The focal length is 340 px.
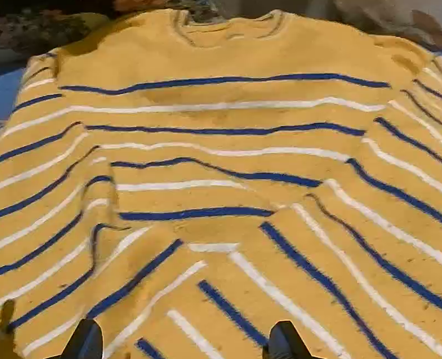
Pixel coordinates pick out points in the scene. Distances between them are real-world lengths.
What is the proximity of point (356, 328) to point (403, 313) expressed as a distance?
0.100ft

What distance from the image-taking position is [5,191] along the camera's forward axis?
229 mm

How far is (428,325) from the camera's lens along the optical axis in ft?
0.47

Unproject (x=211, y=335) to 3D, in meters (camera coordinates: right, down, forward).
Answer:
(-0.003, 0.074, 0.152)

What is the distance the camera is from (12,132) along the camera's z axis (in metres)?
0.25

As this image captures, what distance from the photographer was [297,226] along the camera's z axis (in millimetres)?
180

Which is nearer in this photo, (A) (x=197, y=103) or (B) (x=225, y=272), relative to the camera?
(B) (x=225, y=272)

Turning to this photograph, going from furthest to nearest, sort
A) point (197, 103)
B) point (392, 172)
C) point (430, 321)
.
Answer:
point (197, 103) → point (392, 172) → point (430, 321)

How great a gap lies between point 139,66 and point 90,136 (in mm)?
87

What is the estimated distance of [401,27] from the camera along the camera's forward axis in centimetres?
32.6

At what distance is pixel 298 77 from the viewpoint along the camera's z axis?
10.25 inches

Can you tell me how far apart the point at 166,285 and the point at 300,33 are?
271mm

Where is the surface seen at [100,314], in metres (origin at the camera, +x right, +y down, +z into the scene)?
(-0.066, 0.073, 0.169)

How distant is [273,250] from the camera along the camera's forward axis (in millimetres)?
174

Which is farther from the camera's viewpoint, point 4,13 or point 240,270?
point 4,13

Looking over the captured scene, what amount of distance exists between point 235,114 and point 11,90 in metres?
0.29

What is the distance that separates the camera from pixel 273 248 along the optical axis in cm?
17.4
